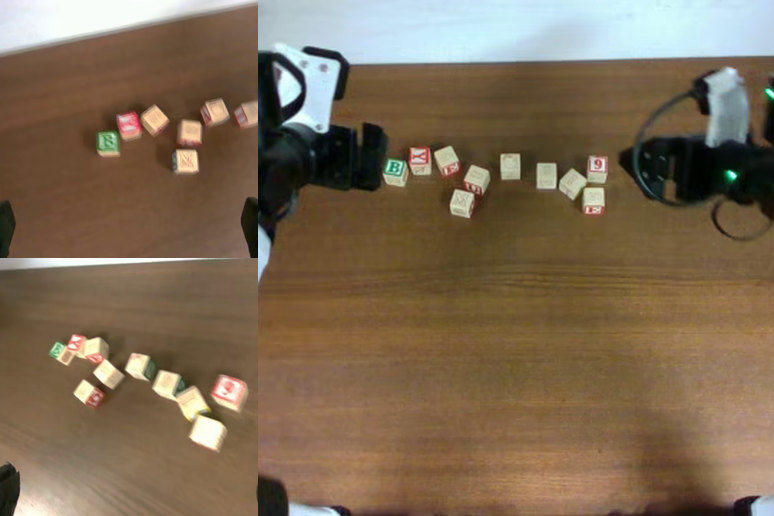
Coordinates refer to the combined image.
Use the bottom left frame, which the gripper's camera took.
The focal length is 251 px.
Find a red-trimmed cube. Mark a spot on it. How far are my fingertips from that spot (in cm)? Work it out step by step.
Where the fingertips would meet: at (136, 479), depth ≈ 9.5 cm
Red-trimmed cube: at (229, 391), depth ≈ 29.4 cm
Forward = object depth − fingertip depth = 29.4 − 9.5 = 19.9 cm
Right of the fingertips ≈ 10.8 cm
Down from the fingertips ≈ -3.0 cm
Distance = √(forward² + right² + down²) = √(19.9² + 10.8² + (-3.0)²) = 22.8 cm
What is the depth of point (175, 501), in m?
0.31
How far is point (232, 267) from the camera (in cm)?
39.4
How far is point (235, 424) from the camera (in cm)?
30.7
